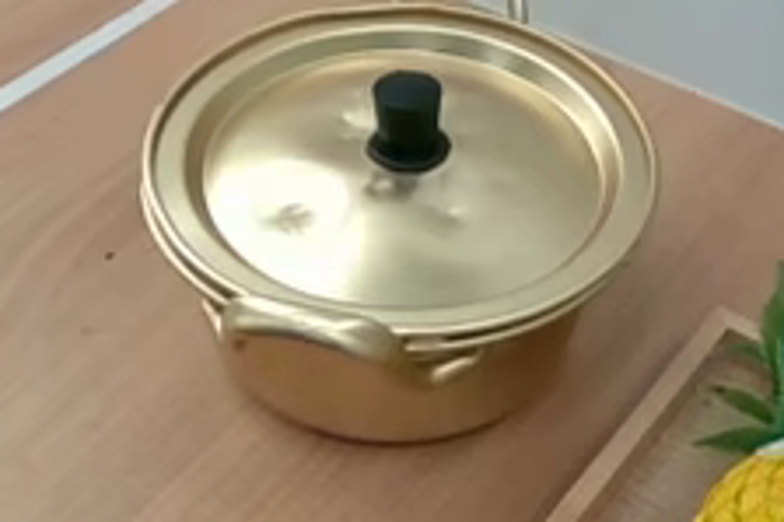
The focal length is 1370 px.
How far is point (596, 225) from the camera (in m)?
0.443
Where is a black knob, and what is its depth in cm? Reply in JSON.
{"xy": [407, 141], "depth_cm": 44.2}
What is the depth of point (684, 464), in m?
0.459
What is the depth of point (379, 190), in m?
0.439
